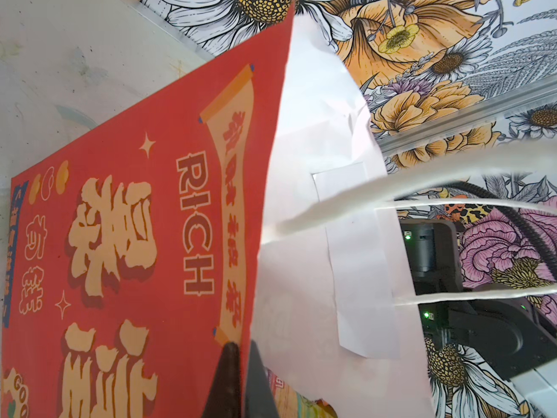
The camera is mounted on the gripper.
Q: Is point x=462, y=126 nearer the camera than point x=152, y=201 is?
A: Yes
B: No
A: B: No
Q: Distance from camera to point x=135, y=417: does it exceed 5 cm?
A: No
B: Yes
A: B: Yes
Q: What's the depth of point x=502, y=119 in this frame?
A: 38 cm
B: 74 cm
C: 53 cm
A: B: 74 cm
Q: Looking at this photo, what's the depth of point x=82, y=393?
A: 30 cm
B: 20 cm
C: 13 cm
A: C: 13 cm
Q: How much distance separates the camera from point x=483, y=407?
A: 142 cm
B: 33 cm
C: 68 cm
D: 16 cm
A: C: 68 cm
